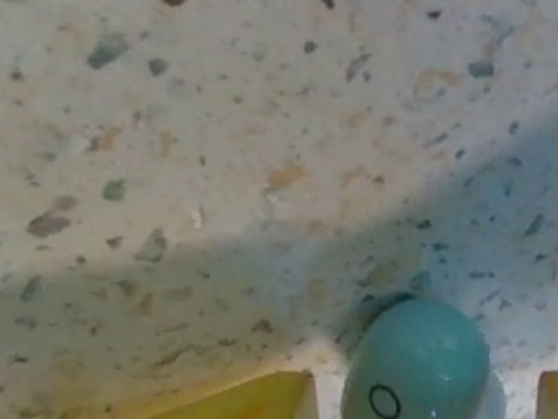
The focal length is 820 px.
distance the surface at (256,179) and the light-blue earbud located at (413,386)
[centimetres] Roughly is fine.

3

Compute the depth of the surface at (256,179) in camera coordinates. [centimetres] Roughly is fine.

8

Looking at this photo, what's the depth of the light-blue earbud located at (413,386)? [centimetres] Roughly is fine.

9

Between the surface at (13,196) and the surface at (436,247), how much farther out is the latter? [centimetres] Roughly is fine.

2

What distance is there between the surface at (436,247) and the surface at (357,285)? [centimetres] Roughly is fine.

1

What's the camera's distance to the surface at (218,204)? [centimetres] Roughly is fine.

8

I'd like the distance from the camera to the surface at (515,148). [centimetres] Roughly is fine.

9

